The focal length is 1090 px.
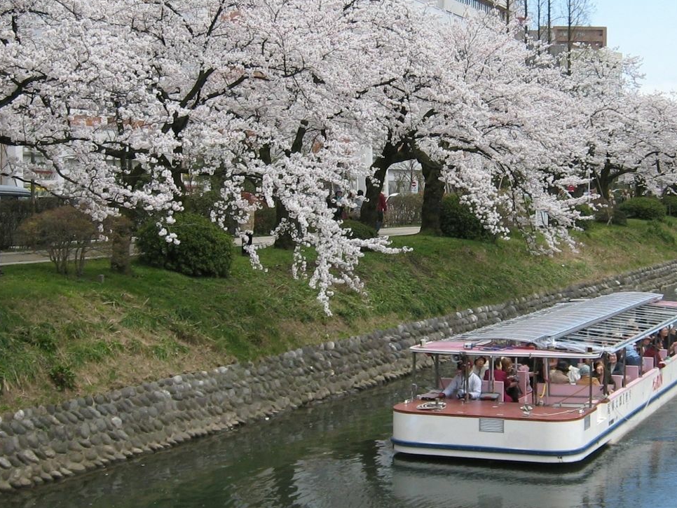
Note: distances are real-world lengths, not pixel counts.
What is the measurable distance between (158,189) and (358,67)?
6.99m

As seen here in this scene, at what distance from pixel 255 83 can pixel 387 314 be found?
6.87 metres

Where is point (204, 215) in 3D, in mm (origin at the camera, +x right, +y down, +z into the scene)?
(-3439, -1011, 28676)

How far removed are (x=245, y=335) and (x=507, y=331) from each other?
5440mm

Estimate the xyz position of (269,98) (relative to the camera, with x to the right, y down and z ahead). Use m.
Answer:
(-1.54, -3.53, 24.81)

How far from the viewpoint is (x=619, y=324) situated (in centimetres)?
2485

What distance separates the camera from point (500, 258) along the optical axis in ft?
117

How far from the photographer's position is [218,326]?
74.5 ft

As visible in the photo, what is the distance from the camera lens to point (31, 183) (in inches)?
738

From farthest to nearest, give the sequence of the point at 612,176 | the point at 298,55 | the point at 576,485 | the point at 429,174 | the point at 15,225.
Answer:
the point at 612,176
the point at 429,174
the point at 15,225
the point at 298,55
the point at 576,485

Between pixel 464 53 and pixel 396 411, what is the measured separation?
16.4m

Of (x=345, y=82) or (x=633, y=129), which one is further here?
(x=633, y=129)

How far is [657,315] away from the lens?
26512 mm

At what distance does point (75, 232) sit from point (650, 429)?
12.0 metres

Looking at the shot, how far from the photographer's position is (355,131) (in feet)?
84.6

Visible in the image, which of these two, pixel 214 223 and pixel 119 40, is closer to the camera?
pixel 119 40

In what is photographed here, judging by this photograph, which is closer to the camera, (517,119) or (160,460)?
(160,460)

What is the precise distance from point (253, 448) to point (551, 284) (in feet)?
63.1

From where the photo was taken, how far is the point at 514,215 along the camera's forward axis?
33.8 metres

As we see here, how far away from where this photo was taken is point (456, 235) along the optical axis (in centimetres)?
3566

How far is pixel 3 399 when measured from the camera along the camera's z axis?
1739 centimetres

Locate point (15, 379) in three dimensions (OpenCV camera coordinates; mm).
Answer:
(-5036, 1959, 17796)

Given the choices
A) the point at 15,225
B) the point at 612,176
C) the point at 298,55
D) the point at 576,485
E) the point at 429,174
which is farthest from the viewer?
the point at 612,176
